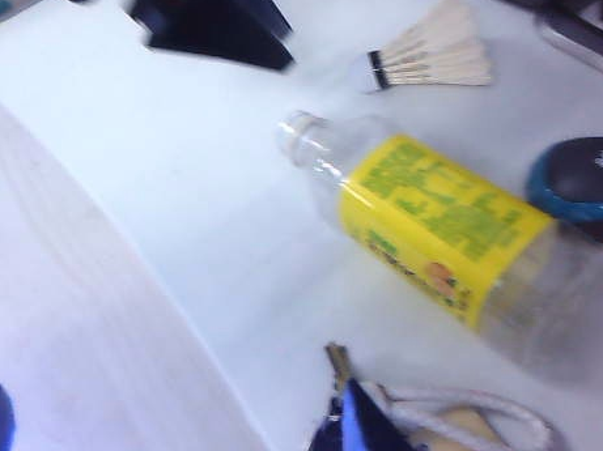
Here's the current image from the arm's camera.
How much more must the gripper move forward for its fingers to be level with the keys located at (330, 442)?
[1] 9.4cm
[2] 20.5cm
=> 1
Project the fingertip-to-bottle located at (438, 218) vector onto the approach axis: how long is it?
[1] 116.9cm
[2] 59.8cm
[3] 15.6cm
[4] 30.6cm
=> 3
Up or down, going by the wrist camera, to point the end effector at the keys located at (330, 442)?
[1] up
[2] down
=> 2
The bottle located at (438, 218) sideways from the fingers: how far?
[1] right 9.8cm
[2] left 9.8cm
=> 1
